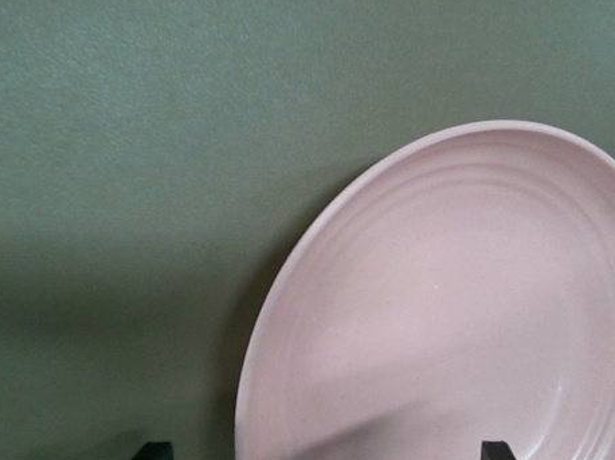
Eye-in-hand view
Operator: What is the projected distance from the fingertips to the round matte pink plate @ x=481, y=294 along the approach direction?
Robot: 52 mm more.
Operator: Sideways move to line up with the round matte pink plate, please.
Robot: I'd say 59 mm right.
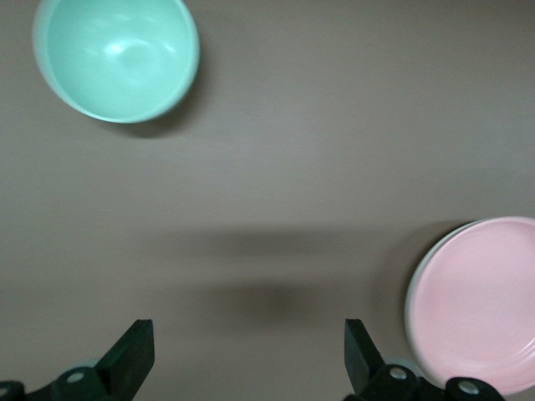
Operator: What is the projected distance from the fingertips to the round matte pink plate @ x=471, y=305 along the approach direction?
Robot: 200 mm more.
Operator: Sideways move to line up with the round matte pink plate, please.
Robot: I'd say 241 mm right.
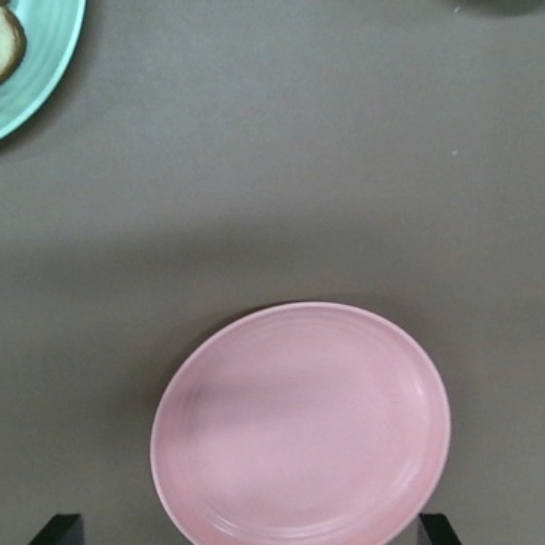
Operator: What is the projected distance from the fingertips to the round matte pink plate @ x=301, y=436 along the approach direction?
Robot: 226 mm more.
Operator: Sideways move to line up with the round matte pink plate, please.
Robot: I'd say 19 mm right.
